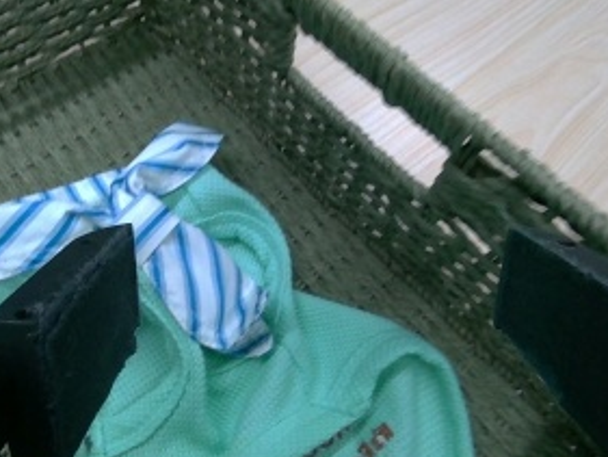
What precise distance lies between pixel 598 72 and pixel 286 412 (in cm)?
30.3

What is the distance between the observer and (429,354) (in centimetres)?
20.5

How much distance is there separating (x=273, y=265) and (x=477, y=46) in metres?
0.22

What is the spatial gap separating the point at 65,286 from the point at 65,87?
25.5 cm

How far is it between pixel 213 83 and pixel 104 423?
0.634ft

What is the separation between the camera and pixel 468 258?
189 millimetres

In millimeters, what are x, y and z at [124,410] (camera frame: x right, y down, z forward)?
(-75, 76, 192)

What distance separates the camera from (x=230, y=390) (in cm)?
20.2

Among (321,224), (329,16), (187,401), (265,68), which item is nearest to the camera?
(329,16)

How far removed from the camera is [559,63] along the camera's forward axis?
12.81 inches

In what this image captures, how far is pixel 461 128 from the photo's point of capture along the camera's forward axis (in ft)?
0.48

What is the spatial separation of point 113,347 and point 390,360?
0.14 m

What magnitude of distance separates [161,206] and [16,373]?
0.14m

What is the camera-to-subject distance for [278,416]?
0.19 m

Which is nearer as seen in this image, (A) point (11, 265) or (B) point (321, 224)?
(A) point (11, 265)

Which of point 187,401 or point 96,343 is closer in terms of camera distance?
point 96,343

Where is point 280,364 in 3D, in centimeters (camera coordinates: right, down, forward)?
(-1.1, 5.9, 20.3)

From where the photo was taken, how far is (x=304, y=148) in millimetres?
239

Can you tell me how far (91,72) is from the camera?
28.5 centimetres

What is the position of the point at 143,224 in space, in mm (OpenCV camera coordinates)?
(-67, -2, 191)

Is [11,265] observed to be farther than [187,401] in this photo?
No

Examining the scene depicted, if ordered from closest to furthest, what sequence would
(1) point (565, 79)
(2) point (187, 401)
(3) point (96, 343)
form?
(3) point (96, 343)
(2) point (187, 401)
(1) point (565, 79)

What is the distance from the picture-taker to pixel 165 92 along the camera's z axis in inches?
11.09
